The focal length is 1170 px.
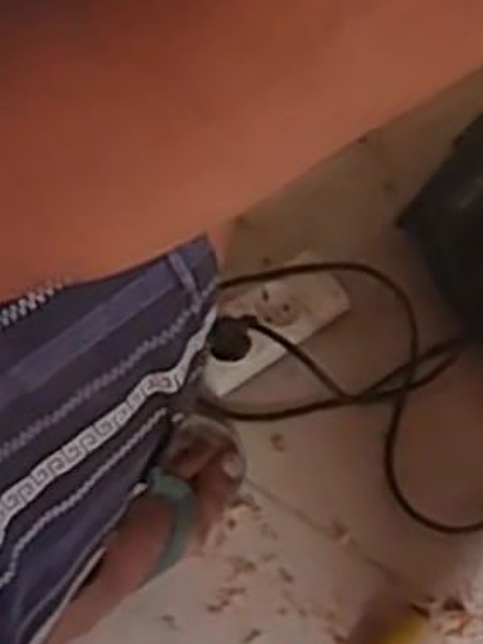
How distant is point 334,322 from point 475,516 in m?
0.199

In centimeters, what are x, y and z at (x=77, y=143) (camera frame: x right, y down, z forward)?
(-4.7, -5.0, 34.6)

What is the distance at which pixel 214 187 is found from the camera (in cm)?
34.2

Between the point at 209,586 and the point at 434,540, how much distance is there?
0.186 meters

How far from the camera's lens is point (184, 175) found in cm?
34.0

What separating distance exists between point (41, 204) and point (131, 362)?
0.528 feet

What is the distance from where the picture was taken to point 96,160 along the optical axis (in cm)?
34.6

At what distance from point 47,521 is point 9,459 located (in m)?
0.047

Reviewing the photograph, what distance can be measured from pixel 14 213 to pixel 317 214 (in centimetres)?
73.2

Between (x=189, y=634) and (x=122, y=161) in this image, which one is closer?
(x=122, y=161)

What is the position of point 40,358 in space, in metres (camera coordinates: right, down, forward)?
(-0.084, 0.016, 0.491)

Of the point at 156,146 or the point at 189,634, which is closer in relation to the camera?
the point at 156,146

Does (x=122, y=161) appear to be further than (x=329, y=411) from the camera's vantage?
No

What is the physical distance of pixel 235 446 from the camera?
3.069 ft

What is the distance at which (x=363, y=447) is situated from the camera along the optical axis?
3.158ft

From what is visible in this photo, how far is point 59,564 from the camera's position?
22.22 inches

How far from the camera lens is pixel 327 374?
0.978 meters

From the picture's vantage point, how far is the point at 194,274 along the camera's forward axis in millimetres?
504

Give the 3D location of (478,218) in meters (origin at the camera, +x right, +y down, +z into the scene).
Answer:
(0.194, -0.083, 0.975)

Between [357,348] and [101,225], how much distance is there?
0.643m

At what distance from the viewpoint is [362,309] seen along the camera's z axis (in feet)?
3.268
